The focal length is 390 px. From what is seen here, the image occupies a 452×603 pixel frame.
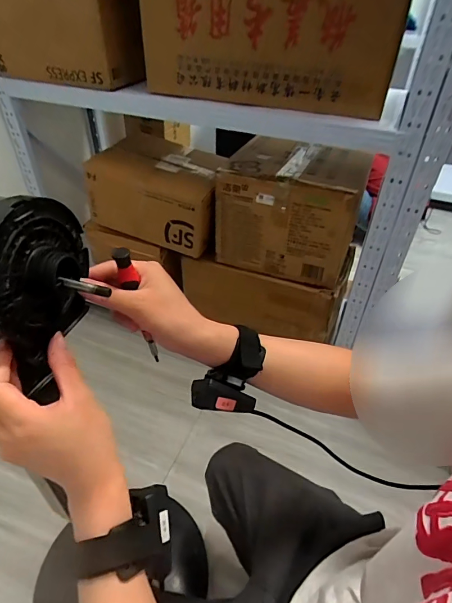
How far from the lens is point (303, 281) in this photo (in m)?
1.160

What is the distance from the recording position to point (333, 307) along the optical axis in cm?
117.3

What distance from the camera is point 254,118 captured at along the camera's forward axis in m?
0.927

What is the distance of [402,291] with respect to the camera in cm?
220.3

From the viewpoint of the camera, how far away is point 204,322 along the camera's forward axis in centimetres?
39.1

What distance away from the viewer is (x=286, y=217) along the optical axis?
3.446 ft

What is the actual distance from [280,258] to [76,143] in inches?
30.75

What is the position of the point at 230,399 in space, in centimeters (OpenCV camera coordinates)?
(0.5, 10.5, 41.5)

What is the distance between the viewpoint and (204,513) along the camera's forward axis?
3.653 ft

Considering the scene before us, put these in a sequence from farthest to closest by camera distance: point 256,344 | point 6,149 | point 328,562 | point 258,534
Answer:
point 6,149 → point 258,534 → point 328,562 → point 256,344

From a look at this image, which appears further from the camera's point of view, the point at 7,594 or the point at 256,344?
the point at 7,594

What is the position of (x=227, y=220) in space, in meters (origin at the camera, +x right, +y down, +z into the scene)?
(0.006, -0.234, 1.122)

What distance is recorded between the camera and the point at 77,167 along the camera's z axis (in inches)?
54.11

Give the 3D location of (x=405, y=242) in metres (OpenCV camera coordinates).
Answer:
(0.454, -0.149, 0.983)

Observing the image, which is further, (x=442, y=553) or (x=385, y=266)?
(x=385, y=266)

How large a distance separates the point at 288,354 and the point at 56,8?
97.8 centimetres

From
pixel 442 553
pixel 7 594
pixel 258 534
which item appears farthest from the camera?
pixel 7 594

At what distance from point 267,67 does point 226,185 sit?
0.299 m

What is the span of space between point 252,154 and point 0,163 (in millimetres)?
811

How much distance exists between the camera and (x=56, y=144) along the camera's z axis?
1284mm

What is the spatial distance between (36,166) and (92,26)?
539 mm

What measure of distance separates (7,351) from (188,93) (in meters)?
0.873

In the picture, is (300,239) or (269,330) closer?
(300,239)
